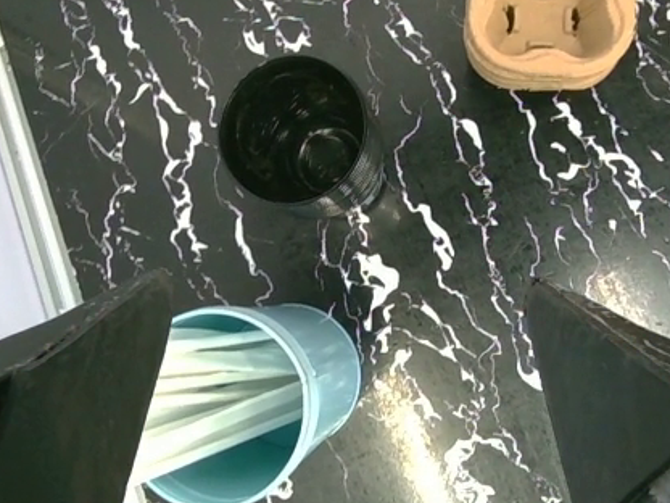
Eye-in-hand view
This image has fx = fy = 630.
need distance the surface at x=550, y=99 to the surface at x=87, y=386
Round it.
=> approx 43 cm
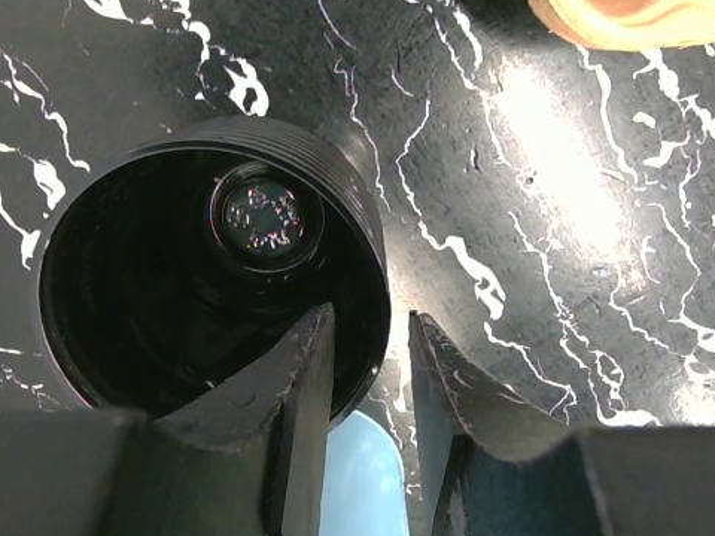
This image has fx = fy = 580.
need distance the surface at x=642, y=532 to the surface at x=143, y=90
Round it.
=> approx 28 cm
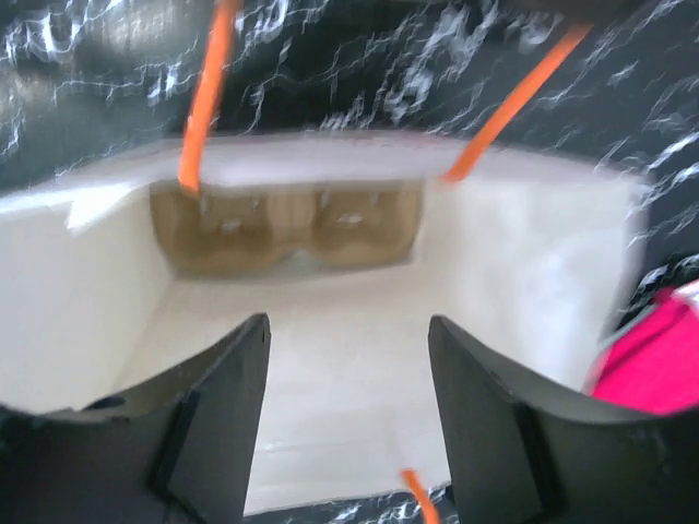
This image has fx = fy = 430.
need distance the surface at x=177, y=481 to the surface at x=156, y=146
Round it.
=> approx 34 cm
